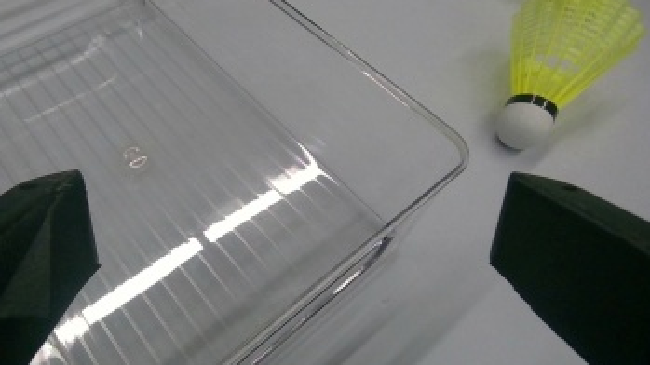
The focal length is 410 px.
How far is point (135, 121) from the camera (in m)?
0.232
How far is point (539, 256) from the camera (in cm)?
7.9
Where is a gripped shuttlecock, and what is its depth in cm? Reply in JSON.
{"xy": [578, 28], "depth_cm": 21.1}
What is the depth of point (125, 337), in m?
0.177
